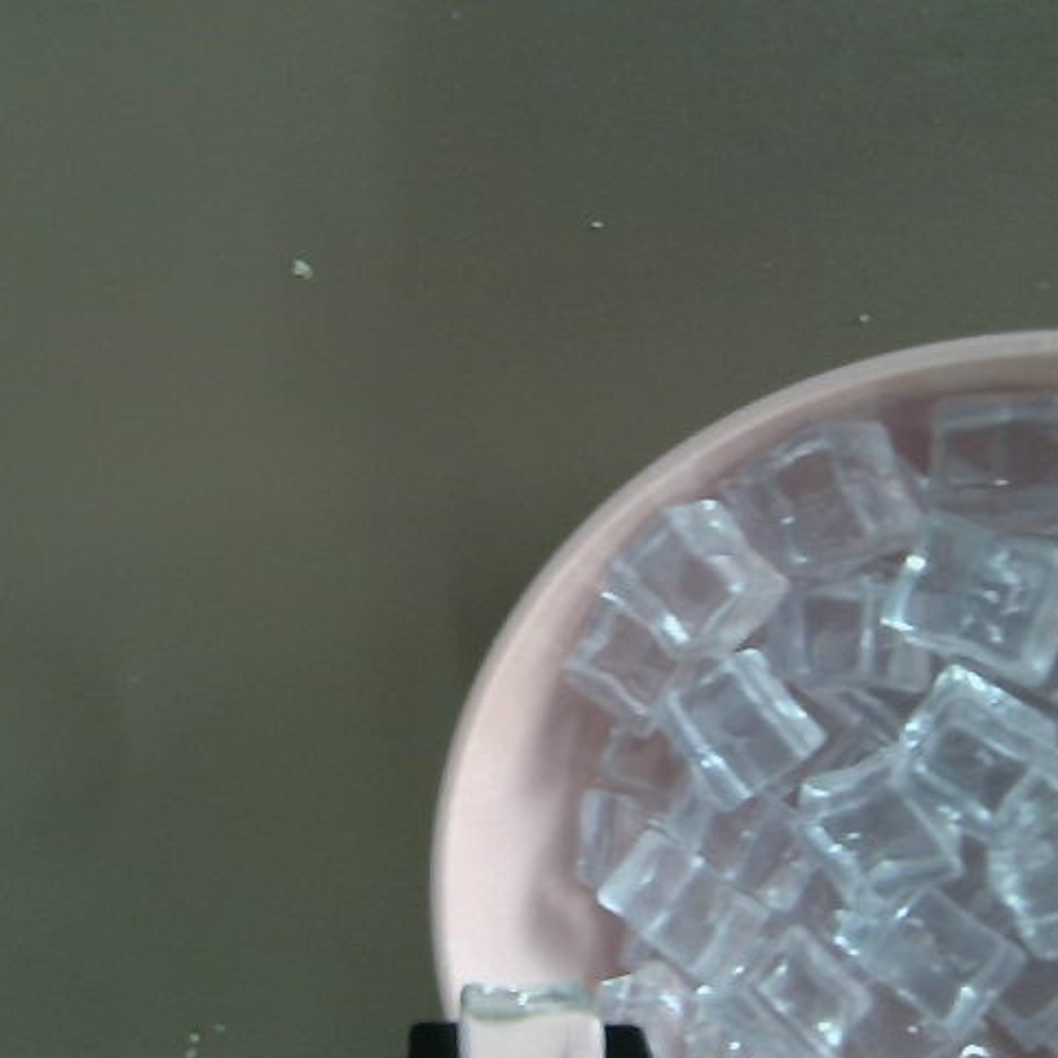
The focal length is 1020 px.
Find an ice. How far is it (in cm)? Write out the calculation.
Pixel: (693, 578)
Edges: (644, 530), (752, 630)
Span in pixels = sqrt((752 - 644)**2 + (630 - 530)**2) = 147 px
Actual span ~ 2.8 cm
Depth = focal length * actual span / span in pixels = 1020 * 2.8 / 147 = 19.4 cm
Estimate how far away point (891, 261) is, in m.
0.246
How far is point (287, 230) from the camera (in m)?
0.291
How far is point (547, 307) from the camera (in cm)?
27.1
